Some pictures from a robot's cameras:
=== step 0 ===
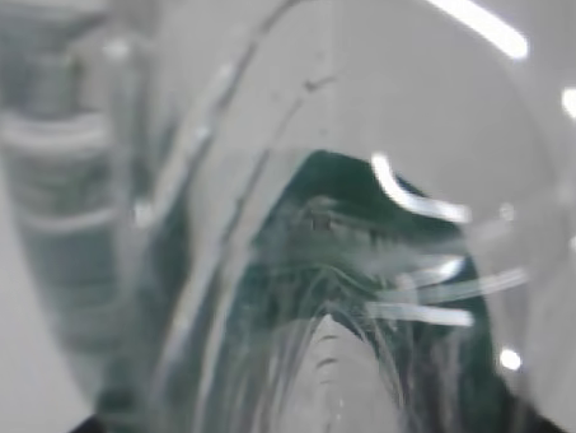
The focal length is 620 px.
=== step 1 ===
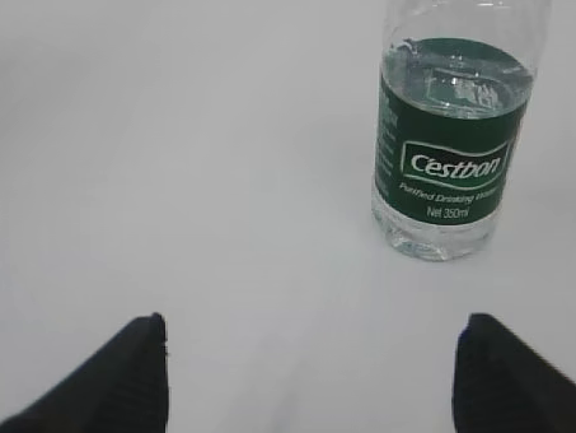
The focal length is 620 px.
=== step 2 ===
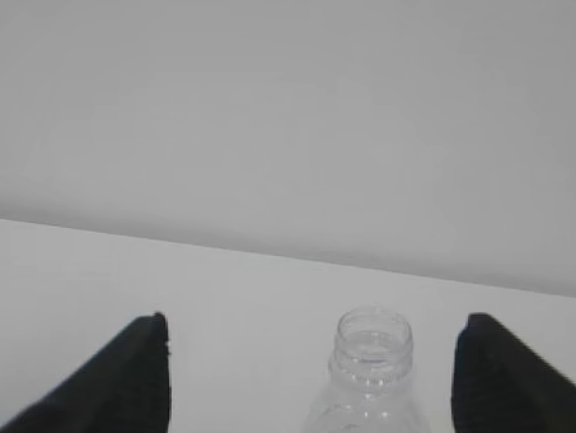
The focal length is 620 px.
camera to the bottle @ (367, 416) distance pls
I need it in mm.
236 millimeters.
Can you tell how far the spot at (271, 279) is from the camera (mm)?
565 millimeters.
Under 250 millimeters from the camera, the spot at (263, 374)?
No.
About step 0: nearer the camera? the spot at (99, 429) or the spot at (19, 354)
The spot at (99, 429).
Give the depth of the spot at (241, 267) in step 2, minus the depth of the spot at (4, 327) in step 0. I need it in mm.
249 millimeters.
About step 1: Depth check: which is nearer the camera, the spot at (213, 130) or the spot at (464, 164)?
The spot at (464, 164).
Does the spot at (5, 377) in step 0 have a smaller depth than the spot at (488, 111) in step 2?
Yes.
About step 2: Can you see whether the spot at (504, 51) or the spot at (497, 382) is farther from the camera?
The spot at (504, 51).
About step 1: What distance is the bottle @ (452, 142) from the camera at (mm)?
229 millimeters.
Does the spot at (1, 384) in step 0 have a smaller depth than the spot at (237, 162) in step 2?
Yes.
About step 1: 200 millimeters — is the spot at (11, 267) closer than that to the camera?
No.
